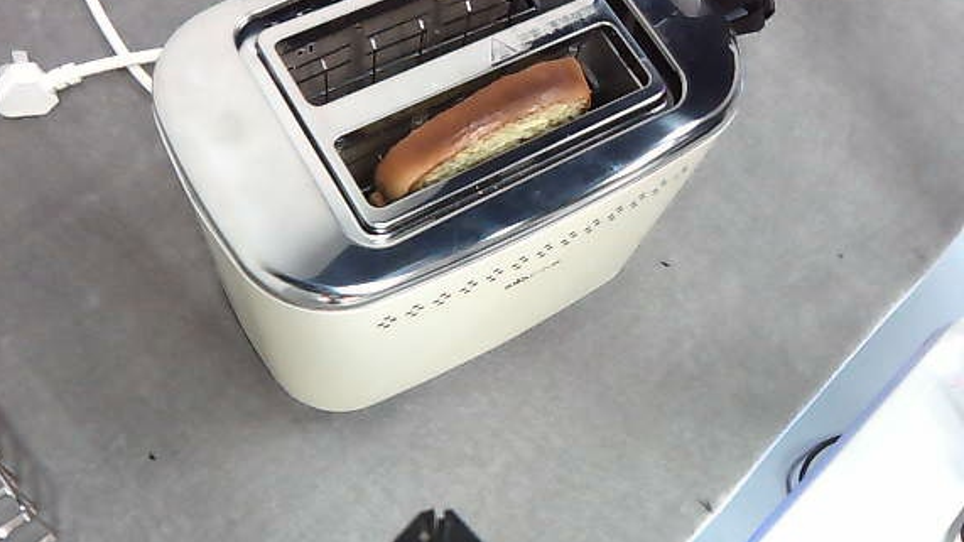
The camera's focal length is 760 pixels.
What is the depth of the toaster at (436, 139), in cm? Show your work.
Real size ≈ 25.1 cm
Endpoints: (210, 244), (718, 10)
Size in the image = √((718 − 210)² + (244 − 10)²) = 559 px
Distance from the camera = focal length × real size / size in the image = 760 × 25.1 / 559 = 34.1 cm
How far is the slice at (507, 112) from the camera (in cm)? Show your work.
Real size ≈ 9.9 cm
Endpoints: (375, 175), (584, 76)
Size in the image = √((584 − 375)² + (175 − 76)²) = 231 px
Distance from the camera = focal length × real size / size in the image = 760 × 9.9 / 231 = 32.6 cm
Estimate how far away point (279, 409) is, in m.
0.465
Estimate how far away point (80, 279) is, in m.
0.478
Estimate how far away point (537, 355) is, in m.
0.492
